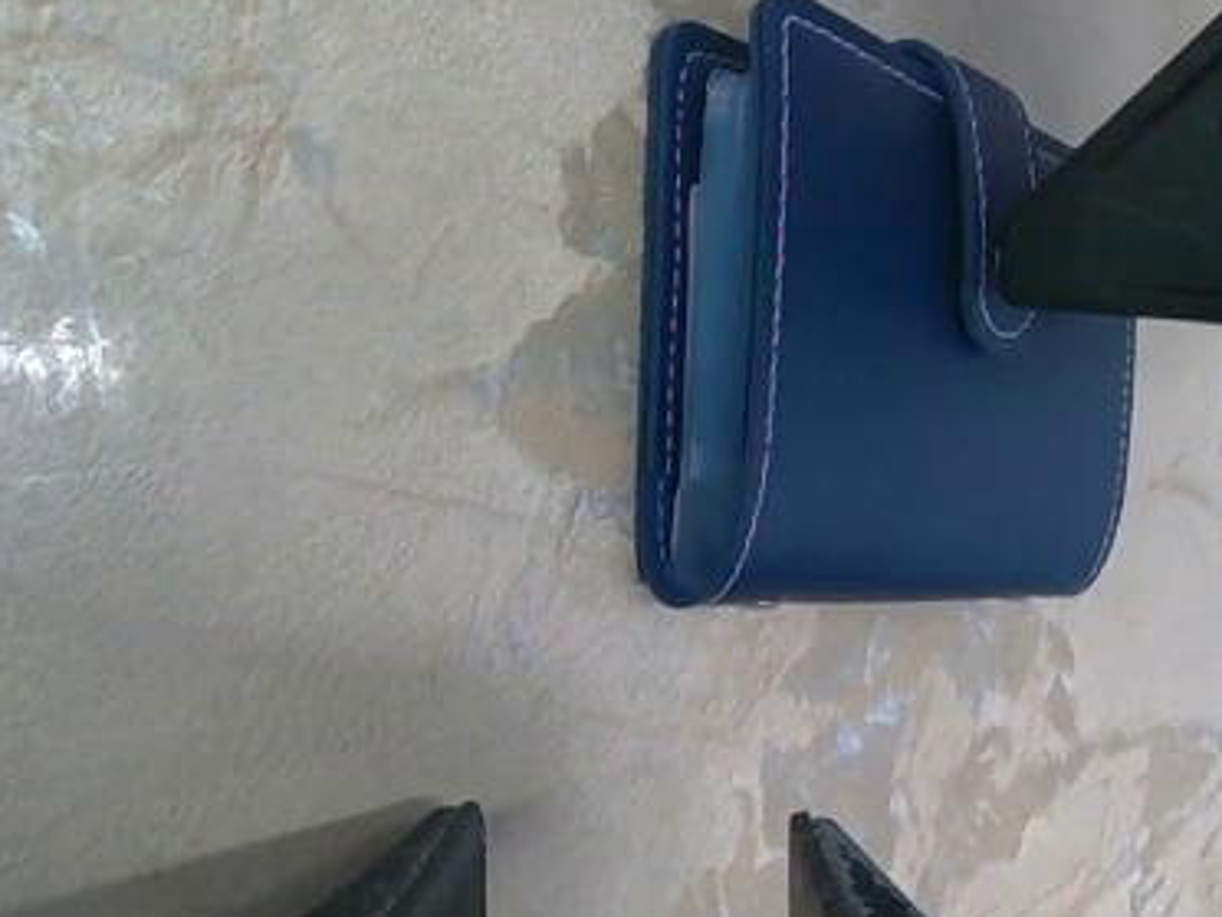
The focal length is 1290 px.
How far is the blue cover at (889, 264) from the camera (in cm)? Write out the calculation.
Actual span ≈ 7.5 cm
Opposite edges: (880, 595), (896, 46)
Apparent span = √((896 - 880)² + (595 - 46)²) = 549 px
Distance = focal length · actual span / apparent span = 1290 · 7.5 / 549 = 17.6 cm
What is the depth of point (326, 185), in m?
0.132
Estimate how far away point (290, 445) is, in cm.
13.2
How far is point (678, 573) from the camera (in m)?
0.164
